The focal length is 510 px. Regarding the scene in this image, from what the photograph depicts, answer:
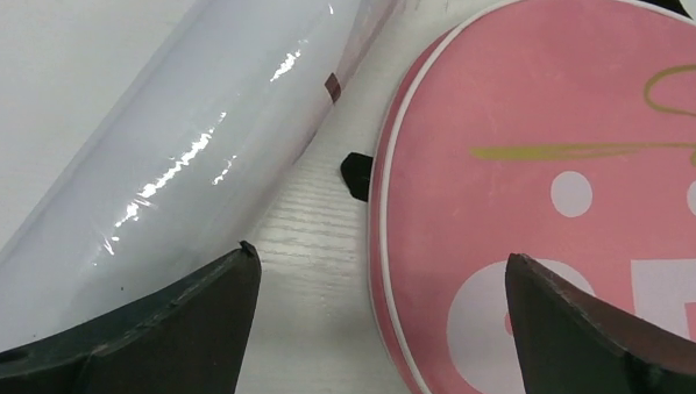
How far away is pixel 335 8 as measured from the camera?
18.9 cm

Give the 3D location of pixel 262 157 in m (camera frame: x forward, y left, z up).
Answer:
(0.181, 0.029, 0.014)

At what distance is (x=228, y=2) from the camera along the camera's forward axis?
18.2 cm

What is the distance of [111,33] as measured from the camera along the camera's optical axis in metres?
0.234

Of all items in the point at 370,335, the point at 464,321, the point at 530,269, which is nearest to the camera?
the point at 530,269

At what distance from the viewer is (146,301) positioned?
10.7 centimetres

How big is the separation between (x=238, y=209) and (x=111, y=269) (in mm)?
43

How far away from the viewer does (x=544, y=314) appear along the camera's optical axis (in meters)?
0.104

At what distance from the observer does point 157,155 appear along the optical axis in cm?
17.0

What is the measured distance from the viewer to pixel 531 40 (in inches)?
8.96

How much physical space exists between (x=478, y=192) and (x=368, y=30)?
8.1cm

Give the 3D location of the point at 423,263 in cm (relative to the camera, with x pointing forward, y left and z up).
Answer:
(20.5, -3.1, -2.7)

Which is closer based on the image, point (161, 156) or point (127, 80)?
point (161, 156)

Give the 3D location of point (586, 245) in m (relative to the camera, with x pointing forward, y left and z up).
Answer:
(0.214, -0.106, -0.022)

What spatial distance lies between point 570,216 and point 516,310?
0.101 m

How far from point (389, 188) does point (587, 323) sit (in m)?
0.131

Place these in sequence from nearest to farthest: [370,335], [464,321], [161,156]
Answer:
1. [161,156]
2. [464,321]
3. [370,335]

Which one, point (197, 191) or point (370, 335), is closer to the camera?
point (197, 191)

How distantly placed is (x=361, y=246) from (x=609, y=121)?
0.130 meters

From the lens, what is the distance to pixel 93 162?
0.554ft

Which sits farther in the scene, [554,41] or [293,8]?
[554,41]

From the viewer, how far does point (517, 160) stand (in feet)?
0.707

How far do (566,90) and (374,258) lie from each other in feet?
0.385
